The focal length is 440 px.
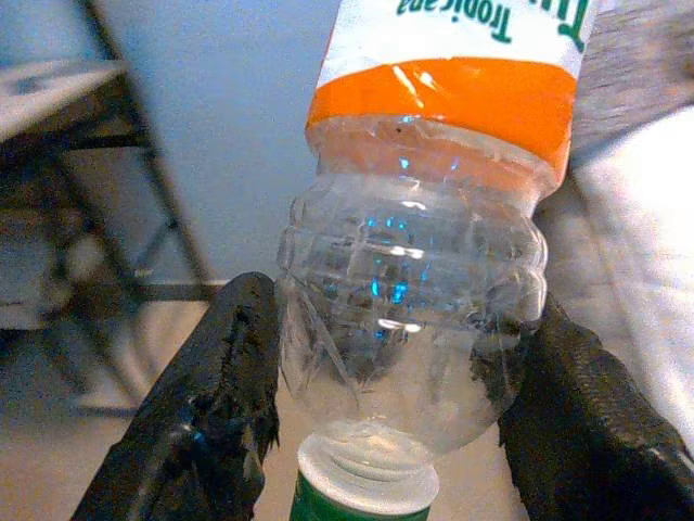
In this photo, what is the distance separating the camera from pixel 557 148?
2.74 inches

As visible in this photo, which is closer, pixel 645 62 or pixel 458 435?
pixel 458 435

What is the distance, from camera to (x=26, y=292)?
2.780ft

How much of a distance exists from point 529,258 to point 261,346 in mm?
47

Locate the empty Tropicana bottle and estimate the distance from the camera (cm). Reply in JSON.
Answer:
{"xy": [418, 294], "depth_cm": 6.8}

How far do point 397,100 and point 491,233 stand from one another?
25 mm

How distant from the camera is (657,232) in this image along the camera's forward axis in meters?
0.407

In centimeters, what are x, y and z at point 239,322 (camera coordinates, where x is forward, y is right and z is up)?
(7.4, -1.8, -1.2)

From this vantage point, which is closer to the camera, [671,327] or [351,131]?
[351,131]

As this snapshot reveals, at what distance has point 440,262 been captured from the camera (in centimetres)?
6.7

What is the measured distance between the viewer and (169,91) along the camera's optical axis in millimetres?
845

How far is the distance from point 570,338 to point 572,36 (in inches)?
1.85

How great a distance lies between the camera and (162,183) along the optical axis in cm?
90.6

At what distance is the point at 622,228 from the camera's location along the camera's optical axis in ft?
1.452

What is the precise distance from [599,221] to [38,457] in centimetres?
109.3

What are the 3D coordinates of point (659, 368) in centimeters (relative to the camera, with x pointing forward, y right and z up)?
(34.9, 24.9, -9.1)

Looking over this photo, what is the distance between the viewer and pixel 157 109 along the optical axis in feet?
2.840

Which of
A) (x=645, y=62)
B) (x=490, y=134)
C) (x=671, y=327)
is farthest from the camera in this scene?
(x=645, y=62)
